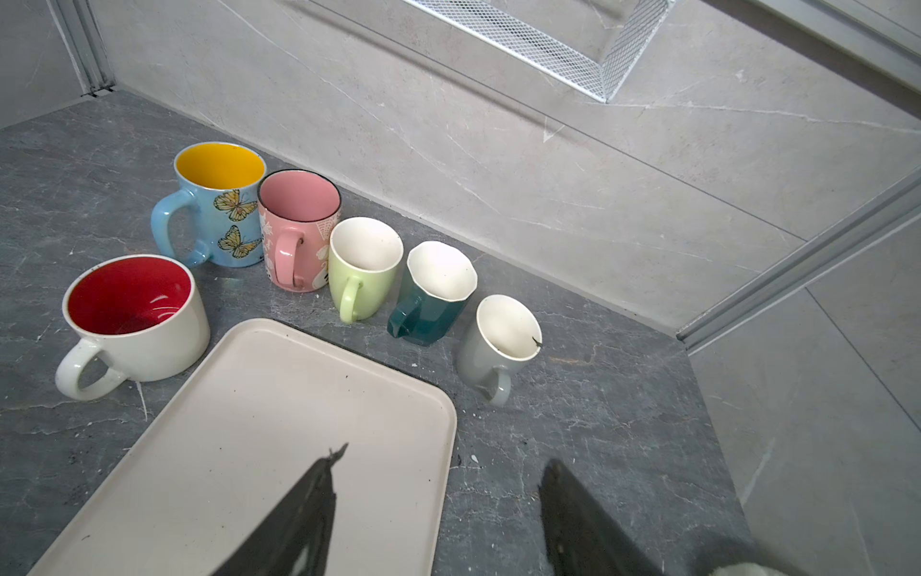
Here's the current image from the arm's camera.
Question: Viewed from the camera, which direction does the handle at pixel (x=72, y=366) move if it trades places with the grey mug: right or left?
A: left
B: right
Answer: B

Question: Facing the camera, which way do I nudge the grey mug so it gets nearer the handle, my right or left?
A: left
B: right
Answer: B

